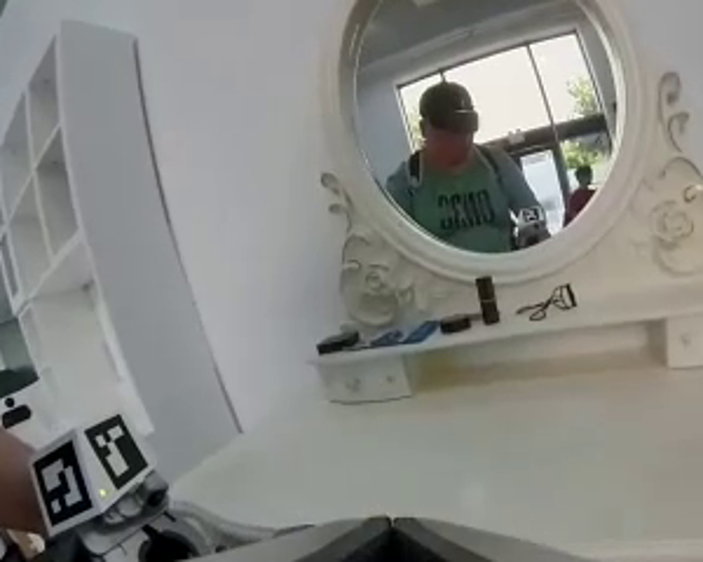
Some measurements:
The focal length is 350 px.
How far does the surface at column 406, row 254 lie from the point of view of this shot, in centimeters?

63.4 cm

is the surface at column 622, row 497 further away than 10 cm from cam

yes

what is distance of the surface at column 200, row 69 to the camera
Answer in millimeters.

859 mm

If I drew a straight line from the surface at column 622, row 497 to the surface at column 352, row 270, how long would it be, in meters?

0.570 m

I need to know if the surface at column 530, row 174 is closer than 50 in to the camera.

yes

